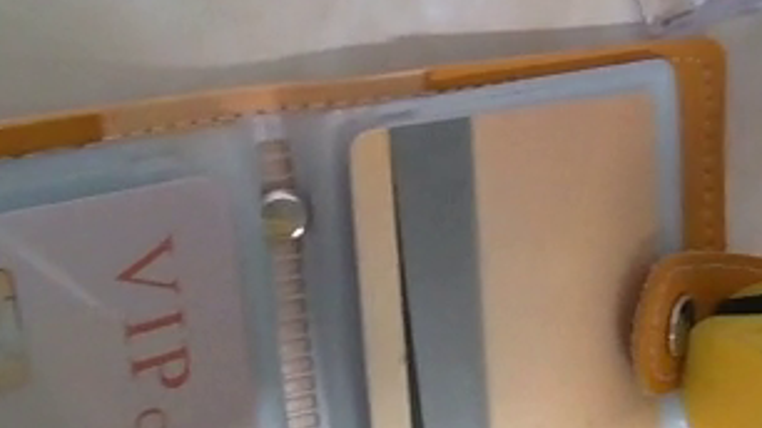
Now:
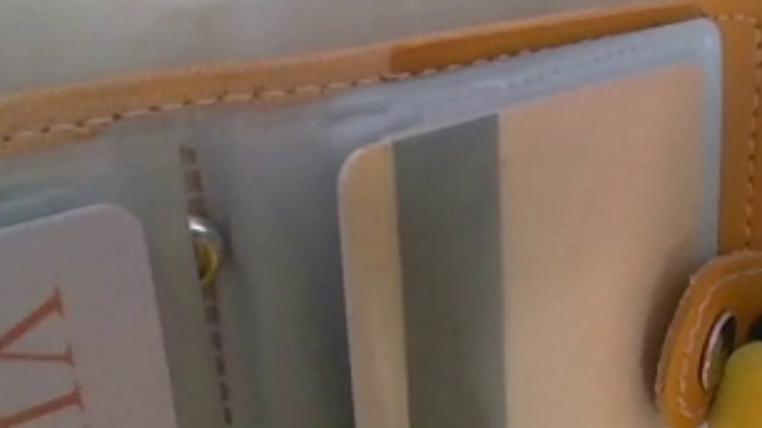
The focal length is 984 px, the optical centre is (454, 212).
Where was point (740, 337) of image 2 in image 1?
[700, 314]
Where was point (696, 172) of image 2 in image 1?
[663, 175]
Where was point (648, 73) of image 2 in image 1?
[620, 96]
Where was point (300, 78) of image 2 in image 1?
[364, 97]
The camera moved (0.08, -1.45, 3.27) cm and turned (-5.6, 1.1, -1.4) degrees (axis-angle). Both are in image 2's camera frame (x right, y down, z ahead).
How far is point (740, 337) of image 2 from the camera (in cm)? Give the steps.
Match in image 1: (700, 314)
Lens distortion: small
With the camera's turn undone = (700, 314) rotated by (5.6, -1.1, 1.4) degrees = (677, 223)
Shift in y = 223 - 337 = -114 px
Pixels from centre = 223 - 212 = 11 px
Depth = (focal length * move down - pixels from centre * move ahead) / shift = (984 * (-1.45) - 11 * 3.27) / (-114) = (-1426.8 - 35.97) / (-114) = -1462.77 / (-114) = 12.8 cm
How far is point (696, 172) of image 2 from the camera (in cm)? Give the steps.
Match in image 1: (663, 175)
Lens distortion: small
With the camera's turn undone = (663, 175) rotated by (5.6, -1.1, 1.4) degrees = (647, 83)
Shift in y = 83 - 172 = -89 px
Pixels from centre = 83 - 212 = -129 px
Depth = (focal length * move down - pixels from centre * move ahead) / shift = (984 * (-1.45) - (-129) * 3.27) / (-89) = (-1426.8 - (-421.83)) / (-89) = -1004.97 / (-89) = 11.3 cm
